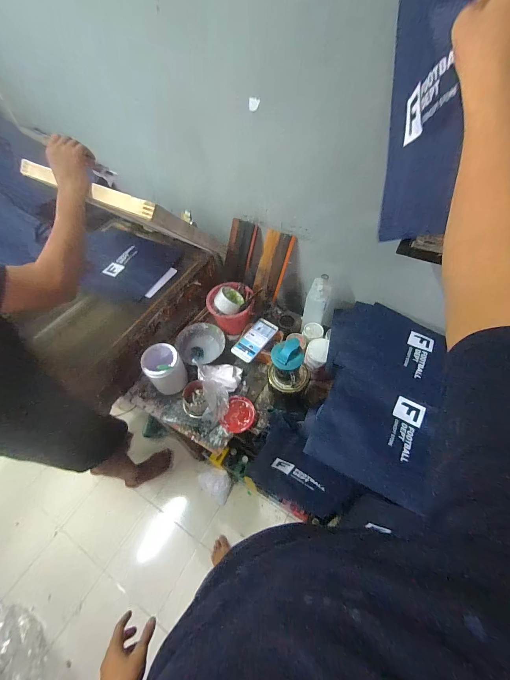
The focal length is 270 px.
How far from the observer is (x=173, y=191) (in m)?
1.01

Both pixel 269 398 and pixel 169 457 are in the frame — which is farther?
pixel 169 457

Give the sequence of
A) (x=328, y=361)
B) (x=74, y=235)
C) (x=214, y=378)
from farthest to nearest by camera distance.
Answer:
(x=214, y=378) → (x=328, y=361) → (x=74, y=235)

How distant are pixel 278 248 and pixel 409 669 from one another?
900 mm

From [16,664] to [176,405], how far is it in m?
1.22

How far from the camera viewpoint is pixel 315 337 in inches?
32.15

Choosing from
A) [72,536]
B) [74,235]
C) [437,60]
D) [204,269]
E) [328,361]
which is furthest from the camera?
[72,536]

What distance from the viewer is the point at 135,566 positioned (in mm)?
1343

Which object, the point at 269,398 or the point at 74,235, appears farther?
the point at 269,398

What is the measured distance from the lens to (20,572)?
121.3 centimetres

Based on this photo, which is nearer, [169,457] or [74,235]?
[74,235]

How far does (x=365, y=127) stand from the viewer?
583 mm

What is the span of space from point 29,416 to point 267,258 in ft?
3.19

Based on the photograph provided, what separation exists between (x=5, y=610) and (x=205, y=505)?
863mm

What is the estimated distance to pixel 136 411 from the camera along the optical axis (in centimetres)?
160.2

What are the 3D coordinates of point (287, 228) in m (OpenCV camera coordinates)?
(0.102, -0.351, 0.858)

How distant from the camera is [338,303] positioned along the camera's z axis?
86.9 centimetres

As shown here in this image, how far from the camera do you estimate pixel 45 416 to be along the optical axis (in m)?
0.97

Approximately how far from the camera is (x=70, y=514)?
4.495 ft

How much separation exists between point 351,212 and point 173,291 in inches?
22.29

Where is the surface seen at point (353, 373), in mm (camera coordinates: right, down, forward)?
(263, 89, 726)

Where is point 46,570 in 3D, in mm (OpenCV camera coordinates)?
(-932, 1032, 1215)

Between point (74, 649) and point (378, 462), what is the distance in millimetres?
1482
